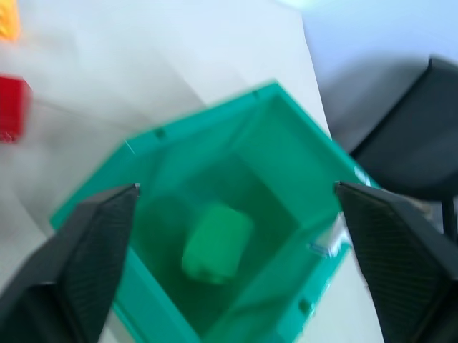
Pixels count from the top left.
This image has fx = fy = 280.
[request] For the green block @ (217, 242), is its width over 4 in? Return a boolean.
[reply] False
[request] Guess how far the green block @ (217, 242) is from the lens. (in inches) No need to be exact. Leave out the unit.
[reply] 8
